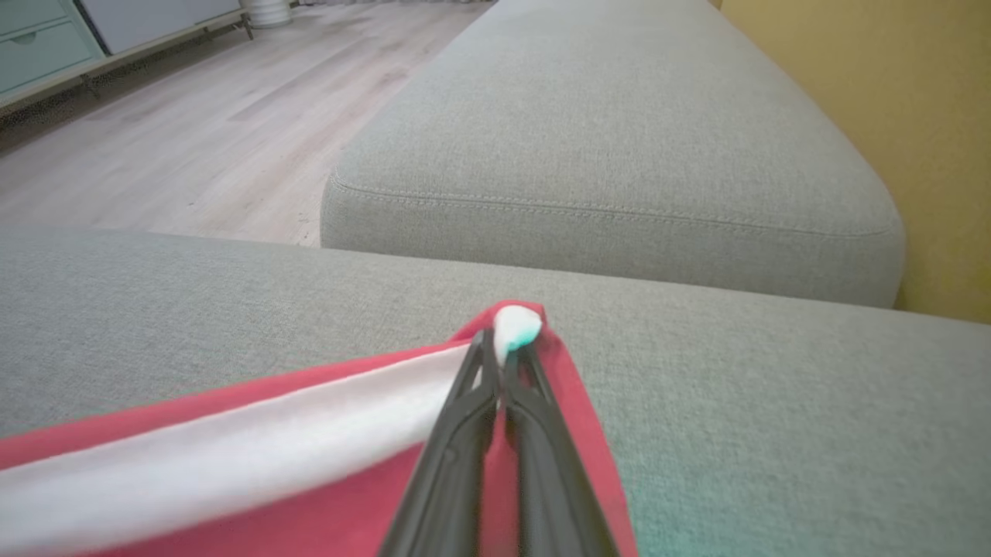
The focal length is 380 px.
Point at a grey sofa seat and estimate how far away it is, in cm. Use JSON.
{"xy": [600, 144], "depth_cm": 34.2}
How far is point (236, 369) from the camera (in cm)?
16.0
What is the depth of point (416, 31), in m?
2.191
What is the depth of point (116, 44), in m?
1.560
